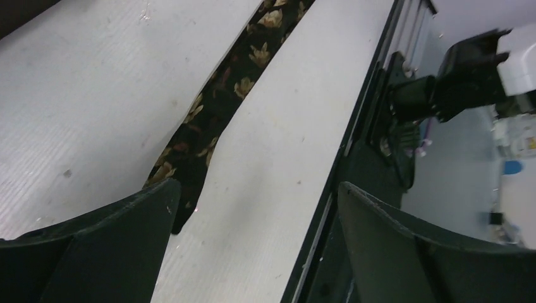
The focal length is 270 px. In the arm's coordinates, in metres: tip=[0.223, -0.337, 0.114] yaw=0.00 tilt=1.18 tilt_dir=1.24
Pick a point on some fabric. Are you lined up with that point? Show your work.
Fabric: pixel (183, 162)
Where the gripper would land, going straight down: (191, 191)
Offset right in the image ≈ -0.009 m
Offset up in the image ≈ 0.022 m
Image right, in the arm's axes = (cos(yaw), sin(yaw)) = (cos(0.00), sin(0.00)) = (1.000, 0.000)
Image up, in the arm's axes = (-sin(yaw), cos(yaw)) = (0.000, 1.000)
Move = offset right × image right + offset up × image up = -0.009 × (1.000, 0.000) + 0.022 × (0.000, 1.000) = (-0.009, 0.022) m
Goal = tip + move = (0.223, -0.337) + (-0.009, 0.022) = (0.214, -0.315) m
Distance to move = √((-0.009)² + 0.022²) = 0.024 m
Lined up (within 0.02 m)? 0.024 ≥ 0.02, so no
